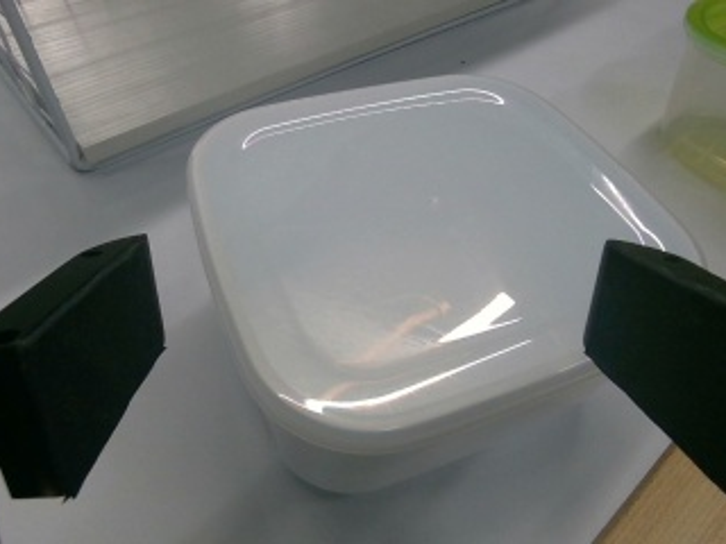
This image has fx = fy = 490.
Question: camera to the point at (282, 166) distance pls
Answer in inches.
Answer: 5.5 inches.

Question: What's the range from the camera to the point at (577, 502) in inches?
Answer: 6.1 inches.

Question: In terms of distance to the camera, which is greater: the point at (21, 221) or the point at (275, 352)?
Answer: The point at (21, 221).

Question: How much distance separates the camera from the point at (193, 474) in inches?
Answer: 5.8 inches.

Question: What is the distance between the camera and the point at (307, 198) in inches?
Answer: 5.3 inches.

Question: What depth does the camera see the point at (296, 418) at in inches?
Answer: 3.9 inches.

